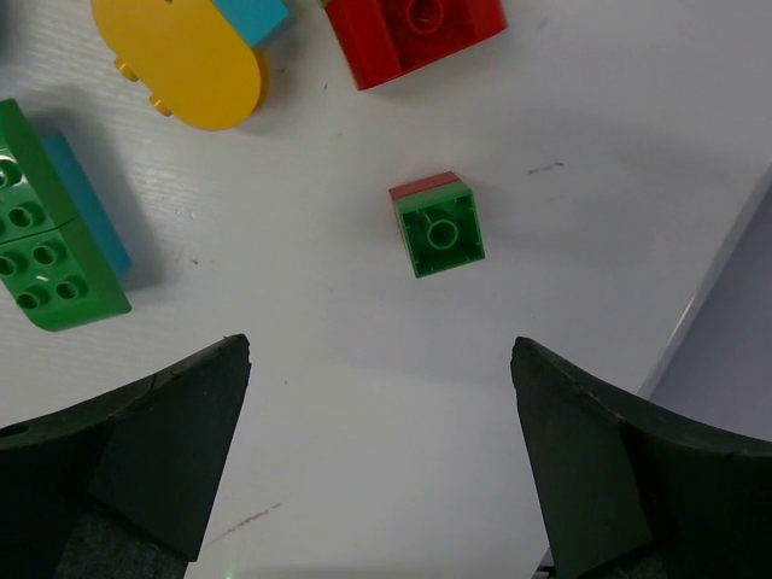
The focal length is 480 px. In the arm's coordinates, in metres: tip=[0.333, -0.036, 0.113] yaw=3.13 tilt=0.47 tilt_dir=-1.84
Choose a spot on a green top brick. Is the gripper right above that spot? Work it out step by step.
Green top brick: pixel (36, 204)
Spot straight below the gripper: (361, 242)
Offset right in the image ≈ -0.123 m
Offset up in the image ≈ 0.036 m
Image right, in the arm's axes = (cos(yaw), sin(yaw)) = (cos(3.13), sin(3.13)) = (-1.000, 0.012)
Image up, in the arm's axes = (-sin(yaw), cos(yaw)) = (-0.012, -1.000)
Move = offset right × image right + offset up × image up = -0.123 × (-1.000, 0.012) + 0.036 × (-0.012, -1.000) = (0.123, -0.037) m
New position = tip + move = (0.333, -0.036) + (0.123, -0.037) = (0.456, -0.073) m
Distance to move = √(0.123² + (-0.037)²) = 0.128 m
Lined up (within 0.02 m)? 0.128 ≥ 0.02, so no
